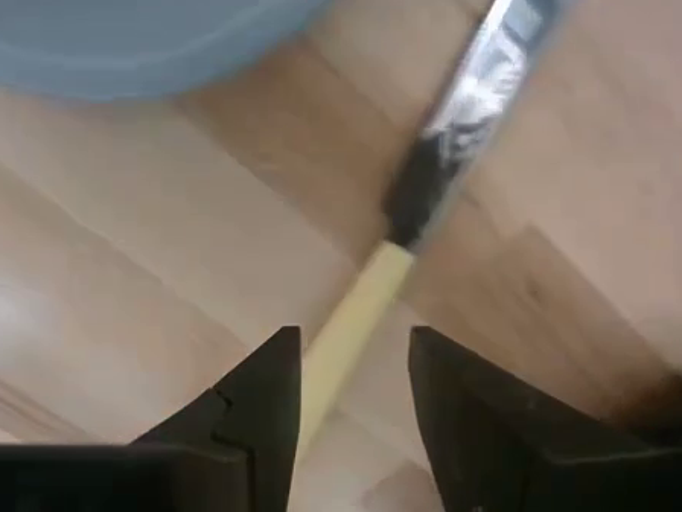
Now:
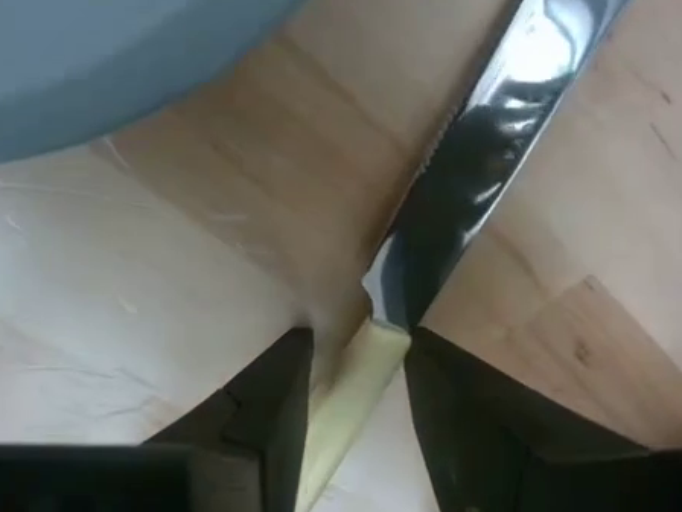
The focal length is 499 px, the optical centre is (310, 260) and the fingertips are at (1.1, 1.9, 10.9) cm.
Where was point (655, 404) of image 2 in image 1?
[603, 345]
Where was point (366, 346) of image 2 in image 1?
[376, 264]
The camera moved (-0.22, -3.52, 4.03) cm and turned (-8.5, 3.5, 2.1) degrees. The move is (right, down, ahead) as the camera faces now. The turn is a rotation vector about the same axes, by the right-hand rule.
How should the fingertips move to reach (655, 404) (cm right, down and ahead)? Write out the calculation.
In image 1: (603, 345)
Lens distortion: small
With the camera's turn undone = (603, 345) rotated by (8.5, -3.5, -2.1) degrees = (562, 259)
Shift in y = 259 - 404 = -145 px
Pixels from centre = 259 - 260 = -1 px
Depth = (focal length × move down - pixels from centre × move ahead) / shift = (499 × (-3.52) - (-1) × 4.03) / (-145) = (-1756.48 - (-4.03)) / (-145) = -1752.45 / (-145) = 12.1 cm
Right of the camera = (x - centre x) × depth / focal length = (655 - 310) × 12.1 / 499 = 8.4 cm
Down from the camera = (y - centre y) × depth / focal length = (404 - 260) × 12.1 / 499 = 3.5 cm
Offset = (right, down, depth) - fingertips = (8.4, 3.5, 12.1) - (1.1, 1.9, 10.9) = (7.3, 1.6, 1.2) cm
Between the fingers? no
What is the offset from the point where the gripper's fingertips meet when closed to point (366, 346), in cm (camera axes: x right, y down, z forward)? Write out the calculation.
In image 1: (376, 264)
Lens distortion: small
With the camera's turn undone = (376, 264) rotated by (8.5, -3.5, -2.1) degrees = (344, 188)
Shift in y = 188 - 346 = -158 px
Pixels from centre = 188 - 260 = -72 px
Depth = (focal length × move down - pixels from centre × move ahead) / shift = (499 × (-3.52) - (-72) × 4.03) / (-158) = (-1756.48 - (-290.16)) / (-158) = -1466.32 / (-158) = 9.3 cm
Right of the camera = (x - centre x) × depth / focal length = (366 - 310) × 9.3 / 499 = 1.0 cm
Down from the camera = (y - centre y) × depth / focal length = (346 - 260) × 9.3 / 499 = 1.6 cm
Offset = (right, down, depth) - fingertips = (1.0, 1.6, 9.3) - (1.1, 1.9, 10.9) = (-0.1, -0.3, -1.6) cm
Between the fingers? yes
